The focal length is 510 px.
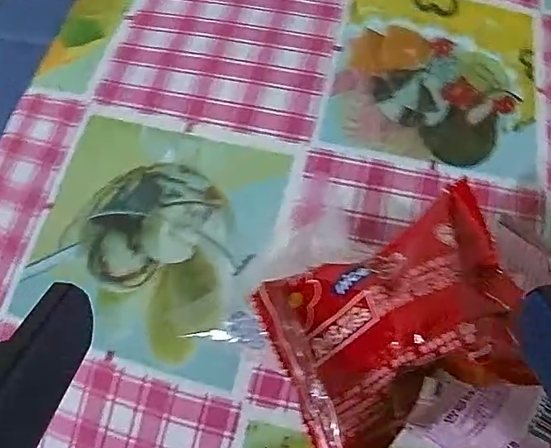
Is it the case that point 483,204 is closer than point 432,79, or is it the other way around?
point 483,204

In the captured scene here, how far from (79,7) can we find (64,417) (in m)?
0.243

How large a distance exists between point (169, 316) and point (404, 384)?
0.402ft

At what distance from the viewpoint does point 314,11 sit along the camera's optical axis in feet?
0.898

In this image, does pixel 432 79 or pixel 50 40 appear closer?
pixel 432 79

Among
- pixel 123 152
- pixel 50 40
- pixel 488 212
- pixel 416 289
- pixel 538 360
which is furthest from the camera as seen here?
pixel 50 40

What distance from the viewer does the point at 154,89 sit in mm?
261

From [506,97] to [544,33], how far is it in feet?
0.200

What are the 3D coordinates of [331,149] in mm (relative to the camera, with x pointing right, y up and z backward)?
(27, 36, -244)

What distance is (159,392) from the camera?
8.08 inches

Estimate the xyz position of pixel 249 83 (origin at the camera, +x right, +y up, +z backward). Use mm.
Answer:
(-14, 73, -259)

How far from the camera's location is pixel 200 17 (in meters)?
0.277

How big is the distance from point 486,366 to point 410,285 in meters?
0.030

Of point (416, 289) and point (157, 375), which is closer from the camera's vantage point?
point (416, 289)

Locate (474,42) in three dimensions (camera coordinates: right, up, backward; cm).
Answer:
(11.4, 10.1, -26.1)

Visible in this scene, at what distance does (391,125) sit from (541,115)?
0.285 feet

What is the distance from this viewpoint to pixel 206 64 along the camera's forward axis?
26.5 centimetres

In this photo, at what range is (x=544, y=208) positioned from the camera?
228 mm

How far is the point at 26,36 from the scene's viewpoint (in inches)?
11.29

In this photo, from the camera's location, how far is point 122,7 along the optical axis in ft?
0.933

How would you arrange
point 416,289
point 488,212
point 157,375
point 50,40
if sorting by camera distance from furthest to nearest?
1. point 50,40
2. point 488,212
3. point 157,375
4. point 416,289

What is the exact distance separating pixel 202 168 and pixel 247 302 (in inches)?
2.75

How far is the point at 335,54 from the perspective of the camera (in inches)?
10.34
